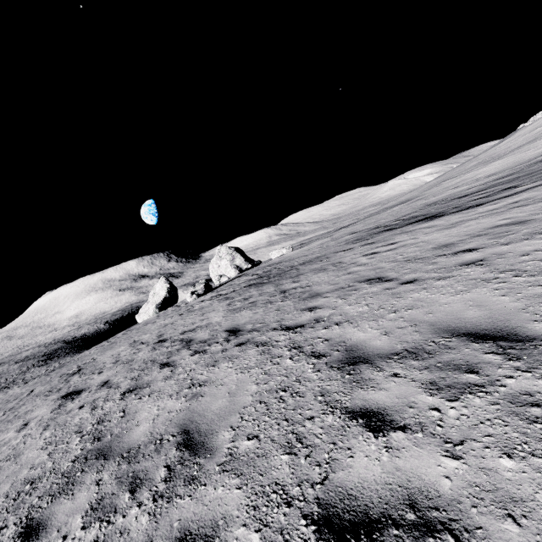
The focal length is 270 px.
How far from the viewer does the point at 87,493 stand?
3443mm

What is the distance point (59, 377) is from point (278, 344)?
1278 cm

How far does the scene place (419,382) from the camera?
3.14 meters

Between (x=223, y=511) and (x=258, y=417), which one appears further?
(x=258, y=417)

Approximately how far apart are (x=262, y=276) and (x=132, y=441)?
45.6 ft

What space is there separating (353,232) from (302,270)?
10.4 meters

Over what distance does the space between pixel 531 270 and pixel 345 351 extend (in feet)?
11.6

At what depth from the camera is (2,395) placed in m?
15.6

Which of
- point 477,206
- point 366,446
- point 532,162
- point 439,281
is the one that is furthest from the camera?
point 532,162

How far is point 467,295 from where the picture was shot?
4645 mm

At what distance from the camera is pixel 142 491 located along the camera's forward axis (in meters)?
3.12

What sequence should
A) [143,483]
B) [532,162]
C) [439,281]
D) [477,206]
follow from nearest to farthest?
1. [143,483]
2. [439,281]
3. [477,206]
4. [532,162]

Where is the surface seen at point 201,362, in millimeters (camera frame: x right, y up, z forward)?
(-1577, -2099, 6191)

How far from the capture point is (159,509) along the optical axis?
2.79 m

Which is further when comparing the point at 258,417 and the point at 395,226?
the point at 395,226

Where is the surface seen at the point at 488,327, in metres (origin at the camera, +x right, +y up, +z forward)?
(2.92, -0.76, 3.64)

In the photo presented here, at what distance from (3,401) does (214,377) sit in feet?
46.6

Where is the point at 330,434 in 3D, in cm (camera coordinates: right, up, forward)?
(64, -174, 288)

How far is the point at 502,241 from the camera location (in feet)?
21.0

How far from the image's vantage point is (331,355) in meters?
4.41

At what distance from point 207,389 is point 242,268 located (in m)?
37.4

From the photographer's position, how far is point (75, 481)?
3773 millimetres

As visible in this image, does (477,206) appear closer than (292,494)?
No
